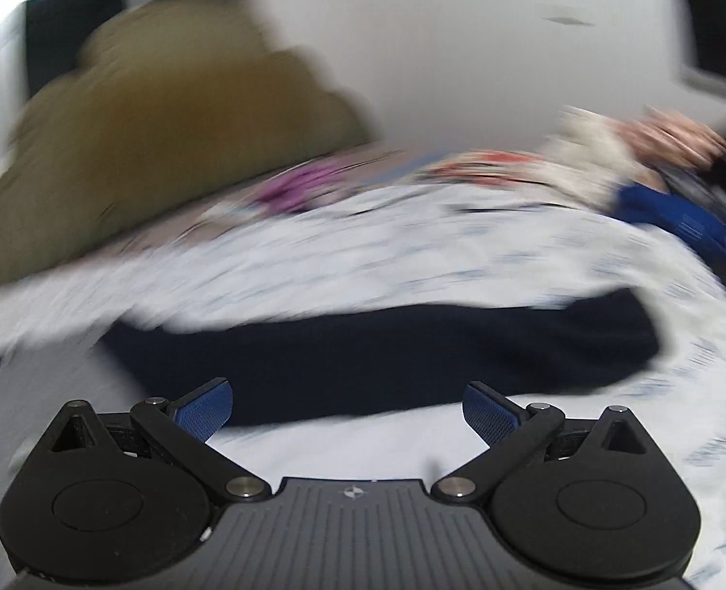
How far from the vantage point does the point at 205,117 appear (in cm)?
108.5

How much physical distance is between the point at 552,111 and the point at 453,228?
160.9cm

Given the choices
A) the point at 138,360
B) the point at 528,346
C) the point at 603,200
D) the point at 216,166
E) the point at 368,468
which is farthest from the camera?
the point at 216,166

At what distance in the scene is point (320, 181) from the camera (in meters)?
0.85

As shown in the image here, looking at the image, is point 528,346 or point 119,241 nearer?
point 528,346

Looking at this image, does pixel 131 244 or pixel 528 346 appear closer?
pixel 528 346

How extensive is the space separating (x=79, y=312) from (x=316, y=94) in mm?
1461

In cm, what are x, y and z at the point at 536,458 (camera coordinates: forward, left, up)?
(7.0, -4.1, -3.8)

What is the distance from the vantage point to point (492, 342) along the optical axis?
0.24 metres

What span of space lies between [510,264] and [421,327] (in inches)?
4.66

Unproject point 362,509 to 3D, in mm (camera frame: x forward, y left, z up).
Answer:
(51, 0, -35)

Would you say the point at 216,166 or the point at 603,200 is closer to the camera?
the point at 603,200

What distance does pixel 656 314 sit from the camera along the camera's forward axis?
0.20 m

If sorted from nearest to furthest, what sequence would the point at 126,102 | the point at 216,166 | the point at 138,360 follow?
the point at 138,360
the point at 126,102
the point at 216,166

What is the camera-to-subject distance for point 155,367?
0.904 feet

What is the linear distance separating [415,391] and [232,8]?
1.53 metres

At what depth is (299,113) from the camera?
4.695 ft

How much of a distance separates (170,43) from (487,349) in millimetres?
1327

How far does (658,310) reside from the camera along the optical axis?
204 mm

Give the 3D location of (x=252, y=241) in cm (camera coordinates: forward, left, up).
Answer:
(50.4, 16.0, 7.8)

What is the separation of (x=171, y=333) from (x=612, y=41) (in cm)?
214.0

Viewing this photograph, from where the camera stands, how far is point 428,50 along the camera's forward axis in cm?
153.0

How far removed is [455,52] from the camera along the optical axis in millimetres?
1492
